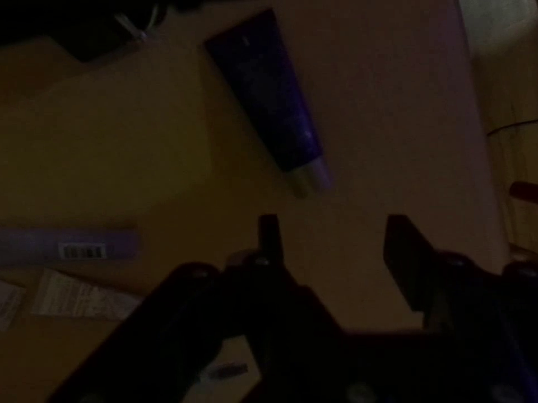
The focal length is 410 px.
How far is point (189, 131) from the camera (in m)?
0.268
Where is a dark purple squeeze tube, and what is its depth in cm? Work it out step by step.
Location: (247, 51)
Edges: (237, 26), (320, 189)
Span in the image = sqrt((320 - 237)**2 + (189 - 26)**2) = 183 px
Real span ~ 11.7 cm
Depth = focal length * real span / span in the image = 410 * 11.7 / 183 = 26.2 cm
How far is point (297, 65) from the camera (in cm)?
27.3
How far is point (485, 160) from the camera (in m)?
0.324
